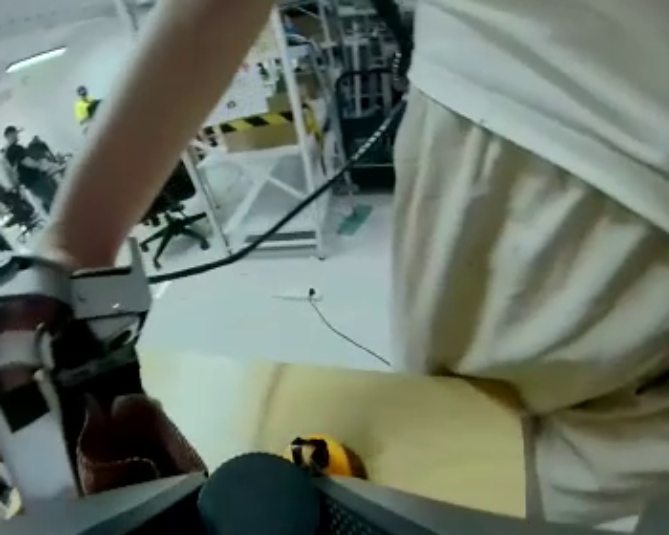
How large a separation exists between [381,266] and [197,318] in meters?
1.012

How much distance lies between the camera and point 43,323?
97mm

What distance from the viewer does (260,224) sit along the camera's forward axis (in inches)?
71.02

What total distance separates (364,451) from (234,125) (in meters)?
1.477

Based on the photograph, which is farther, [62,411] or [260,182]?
[260,182]

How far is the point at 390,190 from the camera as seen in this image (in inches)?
82.17

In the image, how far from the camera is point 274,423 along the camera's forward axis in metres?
0.261

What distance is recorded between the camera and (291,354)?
1.206 metres

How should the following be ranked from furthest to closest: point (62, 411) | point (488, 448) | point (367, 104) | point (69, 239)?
point (367, 104)
point (488, 448)
point (69, 239)
point (62, 411)

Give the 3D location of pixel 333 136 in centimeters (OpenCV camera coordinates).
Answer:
(1.8, -83.8, 188.4)

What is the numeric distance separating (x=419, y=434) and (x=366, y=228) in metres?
1.605

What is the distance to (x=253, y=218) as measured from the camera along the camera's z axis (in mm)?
1868

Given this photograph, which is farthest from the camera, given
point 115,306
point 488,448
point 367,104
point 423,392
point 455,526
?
point 367,104

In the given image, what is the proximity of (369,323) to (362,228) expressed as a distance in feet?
2.312

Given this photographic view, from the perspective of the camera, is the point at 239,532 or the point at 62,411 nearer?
the point at 239,532

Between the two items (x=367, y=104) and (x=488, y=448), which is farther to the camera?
(x=367, y=104)

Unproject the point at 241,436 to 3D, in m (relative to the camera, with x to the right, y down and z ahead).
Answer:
(-0.089, 0.172, 0.250)

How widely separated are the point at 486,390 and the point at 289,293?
1.266 metres

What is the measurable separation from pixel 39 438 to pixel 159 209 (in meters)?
1.949

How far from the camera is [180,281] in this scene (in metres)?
1.665

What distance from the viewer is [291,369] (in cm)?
30.9

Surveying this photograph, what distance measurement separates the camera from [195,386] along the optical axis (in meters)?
0.296

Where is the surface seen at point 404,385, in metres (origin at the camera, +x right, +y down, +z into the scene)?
(0.076, 0.117, 0.287)
